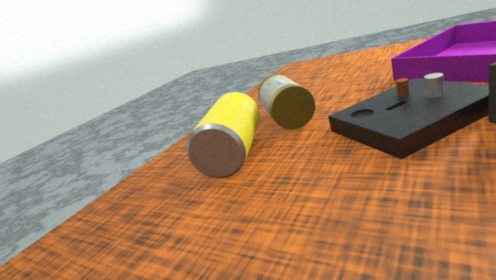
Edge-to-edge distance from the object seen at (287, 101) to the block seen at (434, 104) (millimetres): 40
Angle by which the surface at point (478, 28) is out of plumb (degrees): 0
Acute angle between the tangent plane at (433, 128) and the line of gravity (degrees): 0
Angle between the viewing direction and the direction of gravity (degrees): 68
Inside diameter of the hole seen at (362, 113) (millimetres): 25
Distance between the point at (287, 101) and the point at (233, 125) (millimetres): 101
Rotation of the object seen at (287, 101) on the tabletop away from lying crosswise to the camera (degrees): 81
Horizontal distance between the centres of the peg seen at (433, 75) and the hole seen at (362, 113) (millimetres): 78
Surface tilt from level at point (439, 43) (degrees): 90
